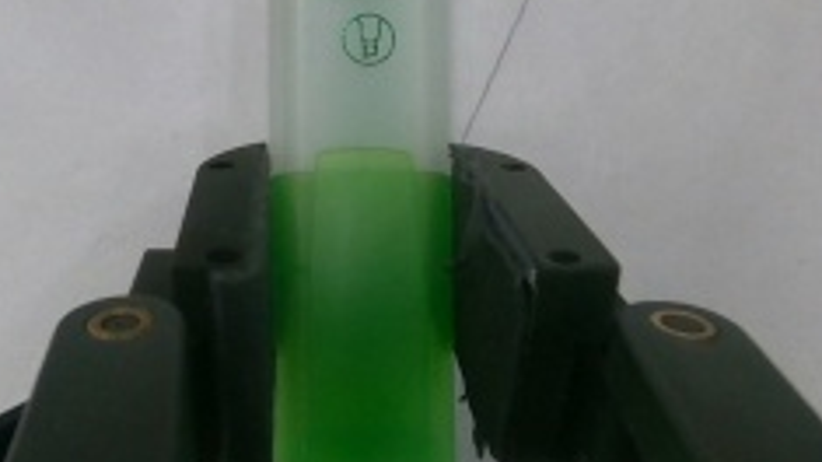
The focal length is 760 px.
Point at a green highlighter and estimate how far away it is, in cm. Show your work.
Position in the image: (362, 190)
Edge pixels: (274, 172), (446, 170)
Size in pixels = √((446 − 274)² + (172 − 170)²) = 172 px
Real size ≈ 2.2 cm
Depth = focal length × real size / size in pixels = 760 × 2.2 / 172 = 9.7 cm
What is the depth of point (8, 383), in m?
0.11
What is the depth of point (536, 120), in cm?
11.5
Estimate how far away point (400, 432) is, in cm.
9.1
